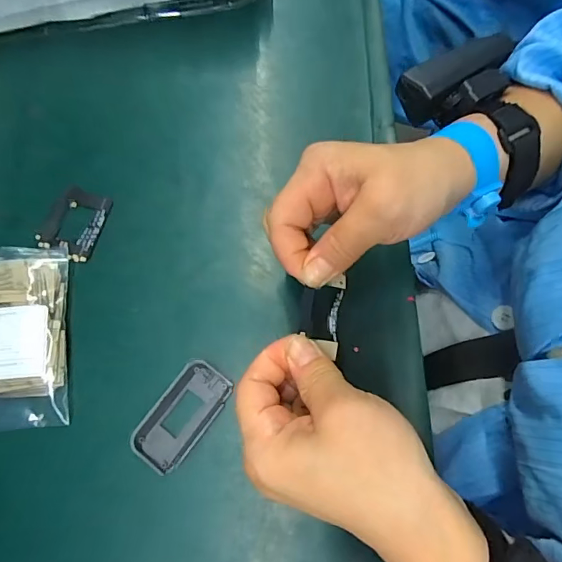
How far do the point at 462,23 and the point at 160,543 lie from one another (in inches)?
26.72

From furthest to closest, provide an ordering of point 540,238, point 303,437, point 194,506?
point 194,506
point 540,238
point 303,437

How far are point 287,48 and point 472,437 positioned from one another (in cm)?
37.1

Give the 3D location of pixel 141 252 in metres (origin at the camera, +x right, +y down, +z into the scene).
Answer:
(-0.111, -0.023, 0.351)

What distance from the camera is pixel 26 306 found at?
0.316 metres

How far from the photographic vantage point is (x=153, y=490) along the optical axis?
29.5 centimetres

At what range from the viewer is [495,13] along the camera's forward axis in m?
0.564

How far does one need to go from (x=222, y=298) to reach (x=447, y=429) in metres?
0.220

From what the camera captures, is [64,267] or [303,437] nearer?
[303,437]

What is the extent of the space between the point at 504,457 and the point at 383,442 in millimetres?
185

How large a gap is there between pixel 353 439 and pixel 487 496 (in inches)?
8.16

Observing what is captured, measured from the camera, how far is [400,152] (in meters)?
0.242

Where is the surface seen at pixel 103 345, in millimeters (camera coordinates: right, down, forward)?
(-133, 48, 329)

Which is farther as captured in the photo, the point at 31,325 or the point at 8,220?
the point at 8,220

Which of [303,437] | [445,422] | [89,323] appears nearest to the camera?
[303,437]

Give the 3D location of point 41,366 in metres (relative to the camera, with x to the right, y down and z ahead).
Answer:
(-0.168, 0.060, 0.309)

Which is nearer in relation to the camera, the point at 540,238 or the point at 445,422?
the point at 540,238

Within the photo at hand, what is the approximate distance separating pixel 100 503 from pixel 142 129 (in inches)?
11.60

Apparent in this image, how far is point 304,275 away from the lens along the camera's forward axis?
25.1 centimetres

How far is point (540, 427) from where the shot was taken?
0.226 m

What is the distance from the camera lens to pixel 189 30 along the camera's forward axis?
16.42 inches

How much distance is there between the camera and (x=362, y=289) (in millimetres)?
334

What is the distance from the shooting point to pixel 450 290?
396mm
